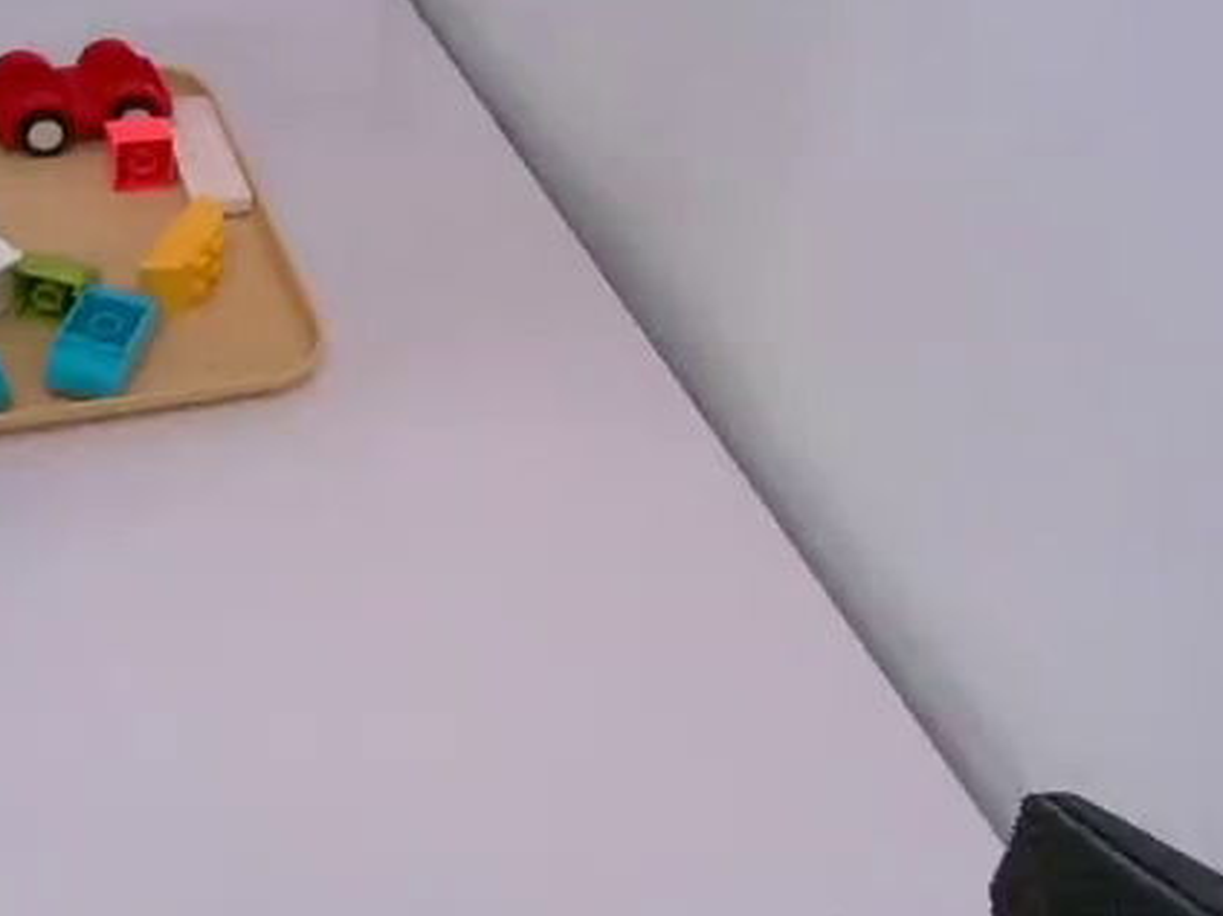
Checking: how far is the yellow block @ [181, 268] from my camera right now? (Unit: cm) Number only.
53.0
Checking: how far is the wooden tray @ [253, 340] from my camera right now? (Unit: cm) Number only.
54.9
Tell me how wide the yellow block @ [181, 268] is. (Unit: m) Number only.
0.032
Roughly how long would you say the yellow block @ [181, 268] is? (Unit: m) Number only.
0.052
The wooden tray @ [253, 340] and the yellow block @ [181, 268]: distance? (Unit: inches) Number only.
1.9
